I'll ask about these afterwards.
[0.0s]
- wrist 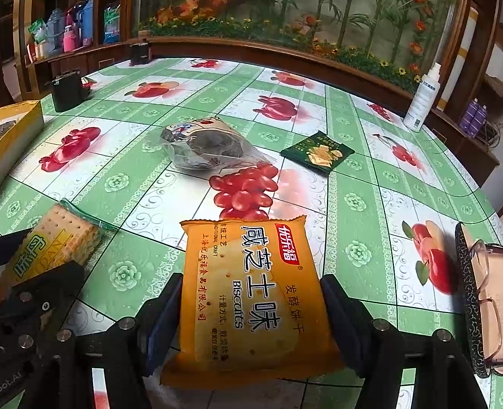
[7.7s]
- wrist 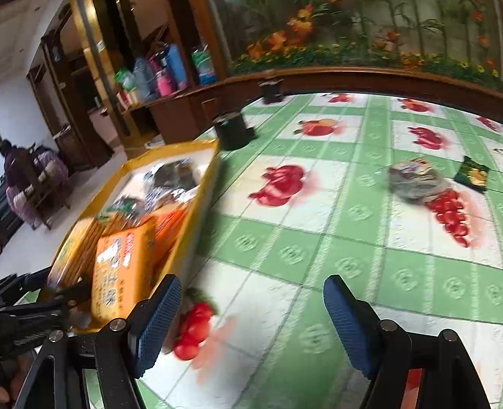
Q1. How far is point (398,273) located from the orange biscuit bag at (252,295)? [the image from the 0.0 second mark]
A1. The distance is about 128 mm.

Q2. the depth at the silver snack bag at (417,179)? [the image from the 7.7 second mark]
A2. Its depth is about 185 mm.

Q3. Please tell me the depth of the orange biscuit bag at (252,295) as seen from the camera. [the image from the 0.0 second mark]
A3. Around 102 mm.

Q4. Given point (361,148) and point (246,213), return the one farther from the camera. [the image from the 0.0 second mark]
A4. Point (361,148) lies farther out.

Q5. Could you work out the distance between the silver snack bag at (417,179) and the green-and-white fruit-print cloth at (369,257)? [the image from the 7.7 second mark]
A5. Straight line: 91 mm.

